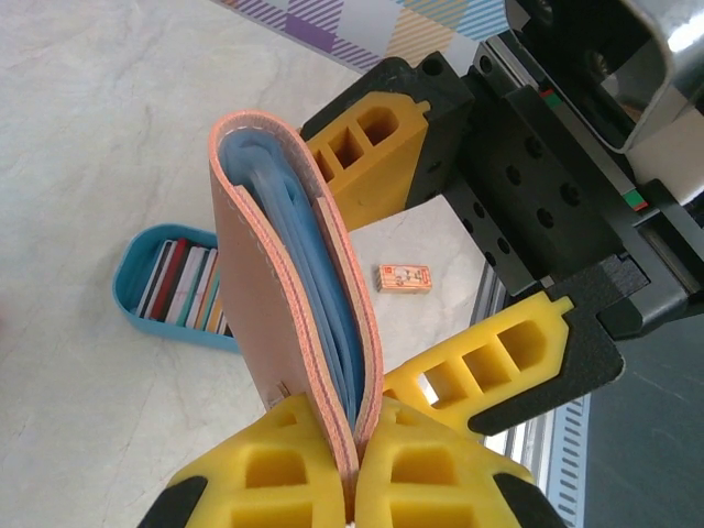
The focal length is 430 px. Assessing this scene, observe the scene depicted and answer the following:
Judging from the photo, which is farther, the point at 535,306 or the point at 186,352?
the point at 186,352

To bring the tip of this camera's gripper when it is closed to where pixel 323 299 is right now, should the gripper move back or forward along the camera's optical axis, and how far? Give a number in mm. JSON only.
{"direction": "back", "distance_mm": 17}

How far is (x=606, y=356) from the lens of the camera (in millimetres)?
101

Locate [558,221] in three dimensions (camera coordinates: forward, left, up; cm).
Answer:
(12.4, -6.1, 1.3)

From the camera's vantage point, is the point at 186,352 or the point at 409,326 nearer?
the point at 186,352

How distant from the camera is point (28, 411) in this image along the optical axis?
347mm

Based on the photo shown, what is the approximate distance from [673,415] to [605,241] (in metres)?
0.52

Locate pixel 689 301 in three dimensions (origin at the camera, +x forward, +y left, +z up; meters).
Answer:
(0.108, -0.087, -0.009)

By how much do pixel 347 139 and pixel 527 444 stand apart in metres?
0.42

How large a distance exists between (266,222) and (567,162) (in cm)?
8.5

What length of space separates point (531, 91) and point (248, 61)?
1.896 feet

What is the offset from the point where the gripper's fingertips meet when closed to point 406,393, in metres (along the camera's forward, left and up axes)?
(0.018, -0.015, 0.003)

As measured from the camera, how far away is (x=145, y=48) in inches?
22.54

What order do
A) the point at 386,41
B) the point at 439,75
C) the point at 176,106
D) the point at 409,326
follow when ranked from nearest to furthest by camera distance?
the point at 439,75 → the point at 409,326 → the point at 176,106 → the point at 386,41

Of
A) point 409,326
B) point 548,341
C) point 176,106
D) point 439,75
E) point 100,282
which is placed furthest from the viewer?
point 176,106

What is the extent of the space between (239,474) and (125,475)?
350 millimetres

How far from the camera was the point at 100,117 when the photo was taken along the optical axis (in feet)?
1.65

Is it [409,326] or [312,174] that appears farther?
[409,326]

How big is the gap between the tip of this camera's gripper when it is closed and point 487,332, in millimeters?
42

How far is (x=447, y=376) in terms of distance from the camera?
0.11 m

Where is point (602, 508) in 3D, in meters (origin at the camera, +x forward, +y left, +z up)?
(0.420, -0.252, -0.239)

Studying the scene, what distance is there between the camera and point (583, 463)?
439mm

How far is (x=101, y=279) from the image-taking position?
1.350ft

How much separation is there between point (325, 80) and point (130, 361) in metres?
0.46

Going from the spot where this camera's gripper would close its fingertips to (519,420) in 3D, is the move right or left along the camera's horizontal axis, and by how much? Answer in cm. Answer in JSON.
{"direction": "right", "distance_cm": 4.2}

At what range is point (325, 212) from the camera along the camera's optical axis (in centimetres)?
7.9

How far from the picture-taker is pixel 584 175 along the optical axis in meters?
0.11
